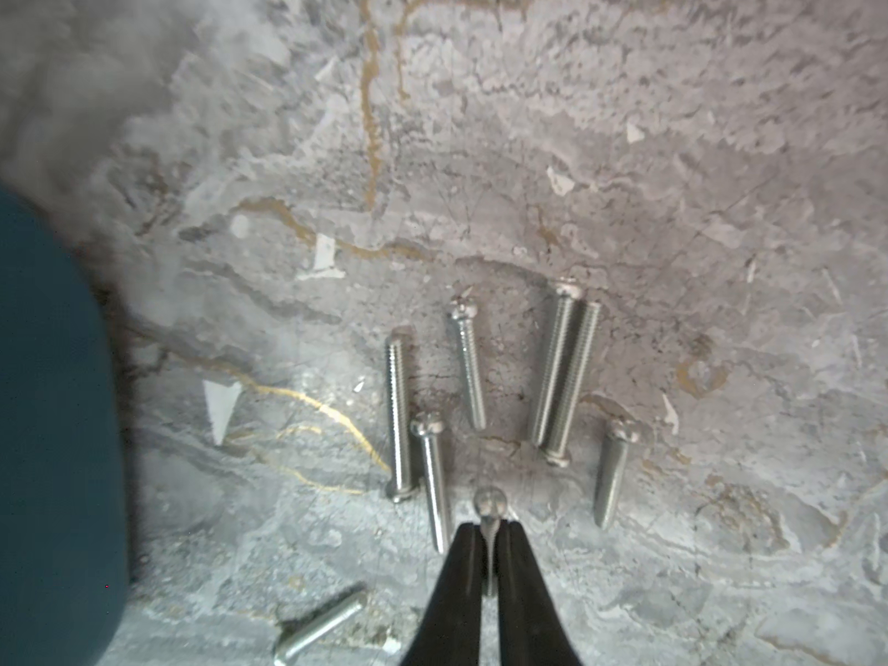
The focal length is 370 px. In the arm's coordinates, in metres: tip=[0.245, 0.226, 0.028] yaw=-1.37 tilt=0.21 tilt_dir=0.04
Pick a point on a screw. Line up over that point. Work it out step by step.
Screw: pixel (488, 501)
Spot straight below the gripper: (498, 494)
Error right in the image ≈ -0.003 m
Error up in the image ≈ -0.003 m
Image right, in the arm's axes = (cos(yaw), sin(yaw)) = (cos(-1.37), sin(-1.37)) = (0.199, -0.980)
Image up, in the arm's axes = (-sin(yaw), cos(yaw)) = (0.980, 0.199)
Move = error right × image right + error up × image up = -0.003 × (0.199, -0.980) + (-0.003) × (0.980, 0.199) = (-0.004, 0.002) m
Target = tip + move = (0.245, 0.226) + (-0.004, 0.002) = (0.241, 0.228) m
Length of the move = √((-0.004)² + 0.002²) = 0.004 m
Lined up to begin with (within 0.02 m)? 0.004 < 0.02, so yes
